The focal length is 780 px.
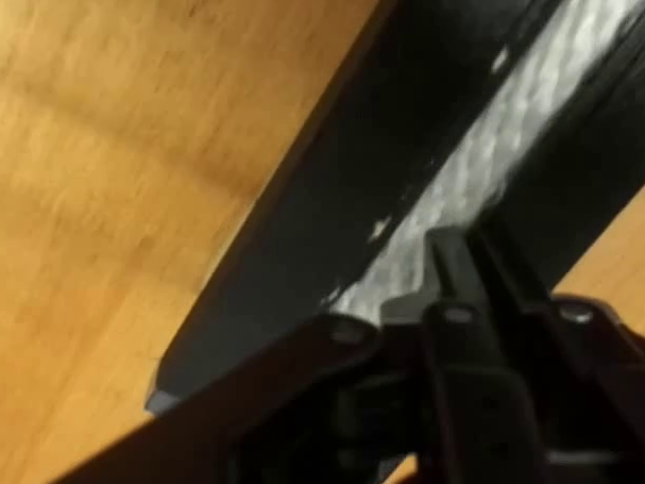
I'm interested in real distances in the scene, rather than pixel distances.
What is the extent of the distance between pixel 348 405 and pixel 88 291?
14.8 centimetres

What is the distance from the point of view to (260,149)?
0.722 ft

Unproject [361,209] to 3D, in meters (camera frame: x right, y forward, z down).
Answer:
(0.008, 0.166, -0.007)

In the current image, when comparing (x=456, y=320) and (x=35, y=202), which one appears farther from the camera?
(x=35, y=202)

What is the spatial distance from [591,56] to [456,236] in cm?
4.4

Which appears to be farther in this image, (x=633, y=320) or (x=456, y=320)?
(x=633, y=320)

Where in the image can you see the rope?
(561,68)

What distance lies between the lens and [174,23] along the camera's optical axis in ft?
0.657

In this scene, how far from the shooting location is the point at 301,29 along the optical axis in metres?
0.202

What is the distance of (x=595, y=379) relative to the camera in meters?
0.105

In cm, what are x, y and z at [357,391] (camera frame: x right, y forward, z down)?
(0.5, 11.9, 2.3)

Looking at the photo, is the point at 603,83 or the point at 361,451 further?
the point at 603,83

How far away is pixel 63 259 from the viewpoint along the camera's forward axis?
23.9 cm

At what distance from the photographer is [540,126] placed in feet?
0.512

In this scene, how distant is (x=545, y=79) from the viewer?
15.0 centimetres

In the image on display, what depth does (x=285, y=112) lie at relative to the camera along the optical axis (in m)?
0.214

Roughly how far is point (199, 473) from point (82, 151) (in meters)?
0.147

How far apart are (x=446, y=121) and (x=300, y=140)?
3.1 cm
